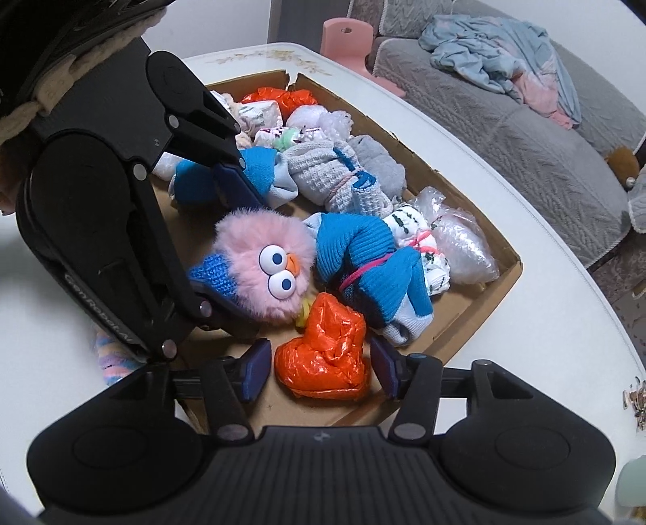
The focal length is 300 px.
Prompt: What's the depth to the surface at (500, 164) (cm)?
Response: 73.5 centimeters

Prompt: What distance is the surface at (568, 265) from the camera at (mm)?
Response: 247 millimeters

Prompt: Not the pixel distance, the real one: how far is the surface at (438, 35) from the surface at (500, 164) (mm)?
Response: 530 millimeters

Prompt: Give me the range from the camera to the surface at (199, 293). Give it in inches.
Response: 4.9 inches

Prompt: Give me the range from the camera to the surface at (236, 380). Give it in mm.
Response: 90 millimeters

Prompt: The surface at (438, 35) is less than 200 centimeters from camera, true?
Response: yes

